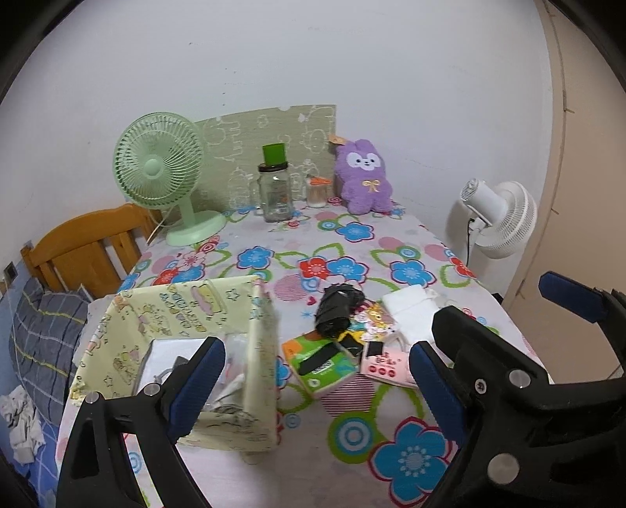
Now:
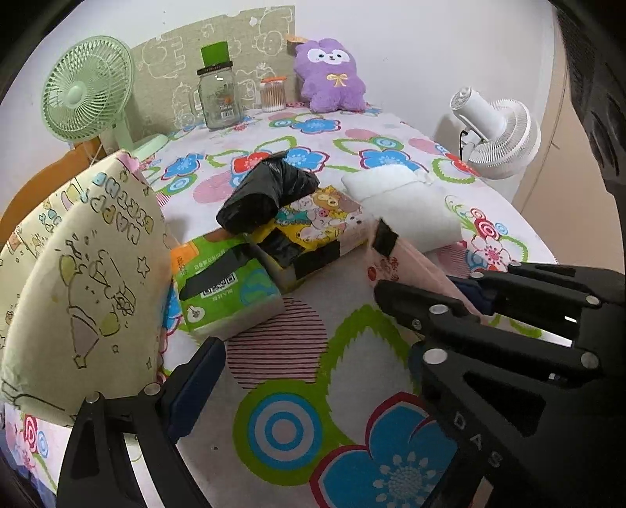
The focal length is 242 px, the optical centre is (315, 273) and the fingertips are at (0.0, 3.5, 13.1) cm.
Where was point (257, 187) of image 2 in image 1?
[341, 312]
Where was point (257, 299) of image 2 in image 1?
[346, 374]
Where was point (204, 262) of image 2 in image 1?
[308, 353]
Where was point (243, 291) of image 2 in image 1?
[337, 369]
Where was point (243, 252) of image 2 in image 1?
[332, 347]
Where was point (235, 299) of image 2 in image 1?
[334, 374]
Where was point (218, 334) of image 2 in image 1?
[324, 391]
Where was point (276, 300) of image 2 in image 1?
[354, 374]
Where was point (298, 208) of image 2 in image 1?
[358, 320]
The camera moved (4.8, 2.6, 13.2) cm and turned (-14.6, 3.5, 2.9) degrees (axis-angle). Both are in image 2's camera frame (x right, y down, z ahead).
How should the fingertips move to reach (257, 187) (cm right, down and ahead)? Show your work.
Same point in image 1: (341, 312)
Lens distortion: too large to triangulate
Estimated depth ~ 13.7 cm
Right of the camera ~ -3.5 cm
Down from the camera ~ -5.2 cm
From the fingertips = (right, down, depth) - fingertips = (-3.5, -5.2, 13.7) - (0.0, 3.5, 13.1) = (-3.5, -8.7, 0.6) cm
Between the fingers? no
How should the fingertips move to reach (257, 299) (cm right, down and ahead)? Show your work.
Same point in image 1: (346, 374)
Lens distortion: small
With the camera's turn undone = (346, 374) rotated by (14.6, -3.5, -2.9) degrees = (333, 306)
Shift in x = 333 - 257 = 76 px
Pixels from centre = 333 - 315 = 18 px
Depth = (focal length * move right - pixels from centre * move ahead) / shift = (242 * 4.8 - 18 * 13.2) / 76 = (1161.6 - 237.6) / 76 = 924 / 76 = 12.2 cm
Right of the camera = (x - centre x) * depth / focal length = (257 - 315) * 12.2 / 242 = -2.9 cm
Down from the camera = (y - centre y) * depth / focal length = (299 - 273) * 12.2 / 242 = 1.3 cm
From the fingertips = (right, down, depth) - fingertips = (-2.9, 1.3, 12.2) - (0.0, 3.5, 13.1) = (-2.9, -2.2, -0.9) cm
Between the fingers? no
